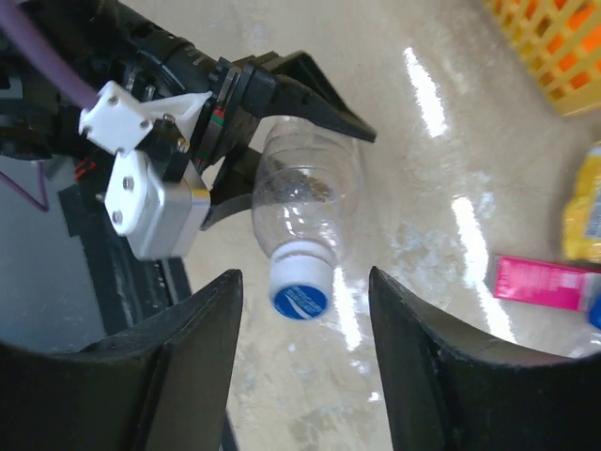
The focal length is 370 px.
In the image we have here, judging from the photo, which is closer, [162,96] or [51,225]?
[162,96]

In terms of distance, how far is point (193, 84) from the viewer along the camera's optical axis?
0.613 feet

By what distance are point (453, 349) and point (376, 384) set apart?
35.3 cm

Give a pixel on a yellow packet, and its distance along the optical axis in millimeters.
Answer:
(584,211), 299 millimeters

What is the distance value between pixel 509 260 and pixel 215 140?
26.2cm

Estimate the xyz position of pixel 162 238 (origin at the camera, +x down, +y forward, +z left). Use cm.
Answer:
(0.3, 16.2, 6.4)

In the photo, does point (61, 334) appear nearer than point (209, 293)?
No

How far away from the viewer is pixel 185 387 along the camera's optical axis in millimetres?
81

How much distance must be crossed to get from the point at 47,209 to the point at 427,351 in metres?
0.593

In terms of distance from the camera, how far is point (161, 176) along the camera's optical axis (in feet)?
0.489

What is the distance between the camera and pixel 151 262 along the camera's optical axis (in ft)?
1.533

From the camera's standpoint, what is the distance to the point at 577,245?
0.304 metres

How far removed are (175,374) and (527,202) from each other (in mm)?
351

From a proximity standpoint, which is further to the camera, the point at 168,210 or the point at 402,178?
the point at 402,178

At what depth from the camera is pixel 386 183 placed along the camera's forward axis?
0.374 m

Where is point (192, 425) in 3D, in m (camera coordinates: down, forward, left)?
(0.045, 0.085, 0.027)

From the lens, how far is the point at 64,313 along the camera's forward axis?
51.8 centimetres

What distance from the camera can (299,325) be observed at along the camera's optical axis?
0.412m
